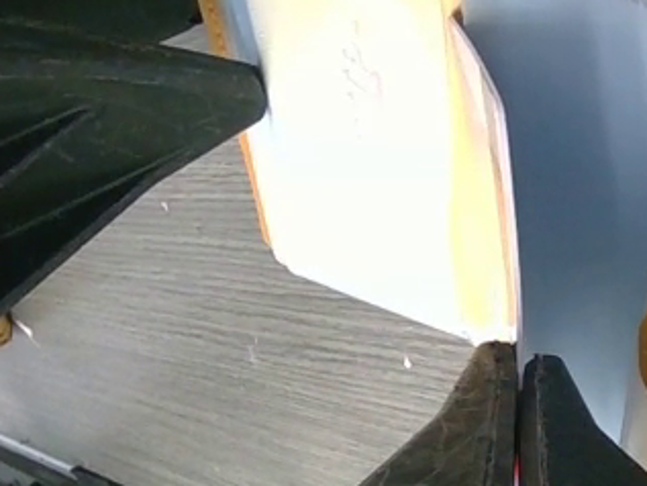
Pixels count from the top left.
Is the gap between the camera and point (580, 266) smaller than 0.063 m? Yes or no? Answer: no
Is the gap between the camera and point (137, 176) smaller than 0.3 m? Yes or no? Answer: yes
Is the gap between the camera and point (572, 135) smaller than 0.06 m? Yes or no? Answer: no
